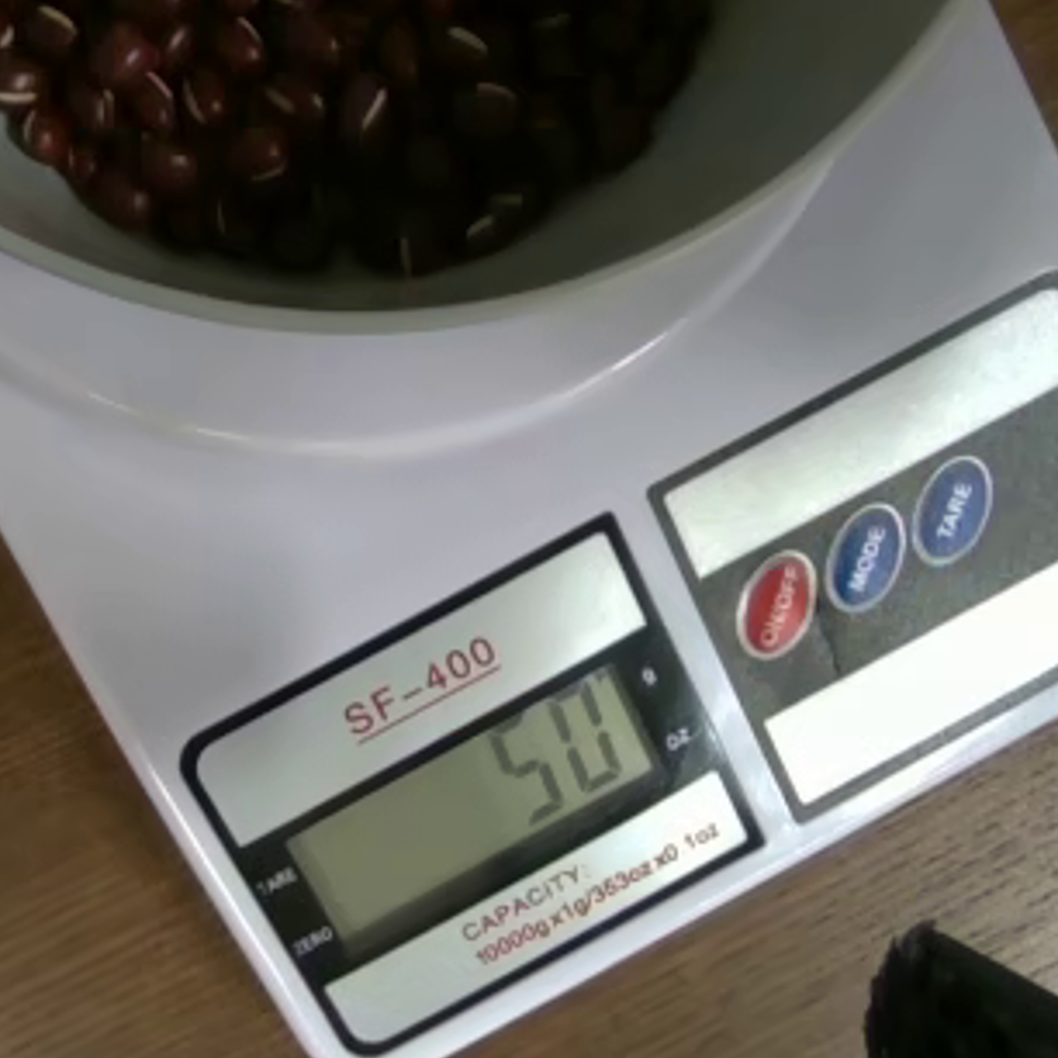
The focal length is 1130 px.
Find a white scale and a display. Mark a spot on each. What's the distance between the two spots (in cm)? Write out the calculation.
White scale: at (551, 599), depth ~ 15.5 cm
Display: at (565, 755), depth ~ 15.9 cm
Gap across the image ~ 2.2 cm
Depth gap = 15.9 - 15.5 = 0.4 cm
Distance = sqrt(gap across the image**2 + depth gap**2) = sqrt(2.2**2 + 0.4**2) = 2.2 cm
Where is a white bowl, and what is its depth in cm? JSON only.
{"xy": [828, 25], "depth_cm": 10.5}
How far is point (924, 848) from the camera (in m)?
0.184
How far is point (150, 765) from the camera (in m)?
0.152
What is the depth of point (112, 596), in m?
0.149
